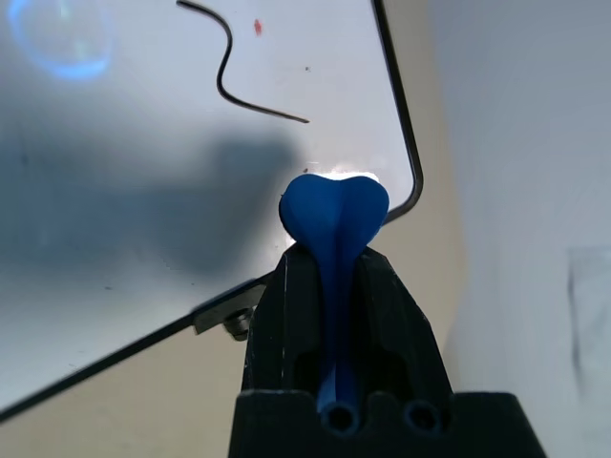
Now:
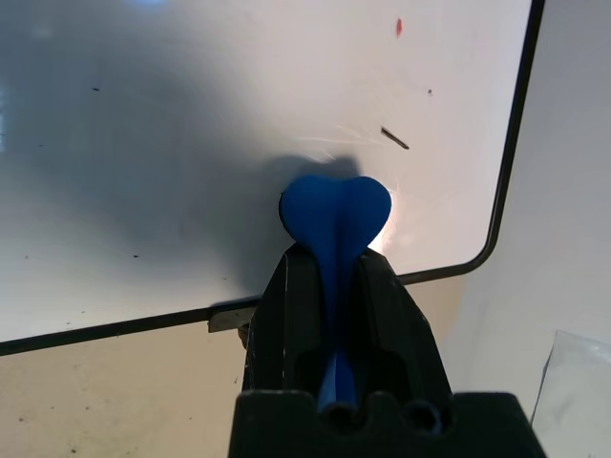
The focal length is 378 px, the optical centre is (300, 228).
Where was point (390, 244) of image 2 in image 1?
hidden
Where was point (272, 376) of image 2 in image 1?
on the gripper
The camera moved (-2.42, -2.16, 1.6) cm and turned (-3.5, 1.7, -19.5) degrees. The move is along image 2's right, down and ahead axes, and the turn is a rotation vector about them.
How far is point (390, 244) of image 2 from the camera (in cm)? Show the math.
Match in image 1: hidden, so can't triangulate
Depth ~ 15.8 cm
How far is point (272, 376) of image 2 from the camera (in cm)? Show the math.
Match in image 1: it moves with the camera, so can't triangulate
Depth ~ 7.4 cm
